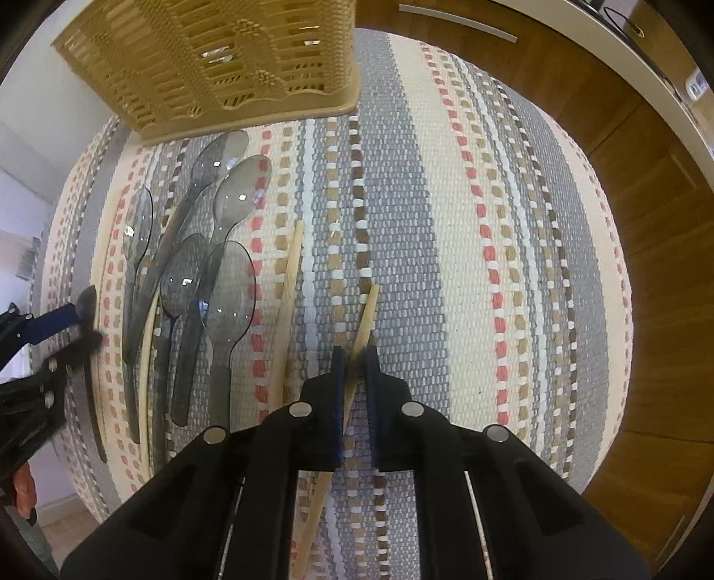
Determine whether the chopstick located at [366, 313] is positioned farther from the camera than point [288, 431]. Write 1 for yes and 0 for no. 1
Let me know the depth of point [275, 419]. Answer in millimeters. About 75 mm from the camera.
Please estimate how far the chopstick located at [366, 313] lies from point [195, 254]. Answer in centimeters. Straight line: 10.3 cm.
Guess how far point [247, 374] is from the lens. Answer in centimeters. 12.9 cm.
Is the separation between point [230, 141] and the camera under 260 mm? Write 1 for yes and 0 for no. 1
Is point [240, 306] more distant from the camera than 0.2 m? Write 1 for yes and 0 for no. 0
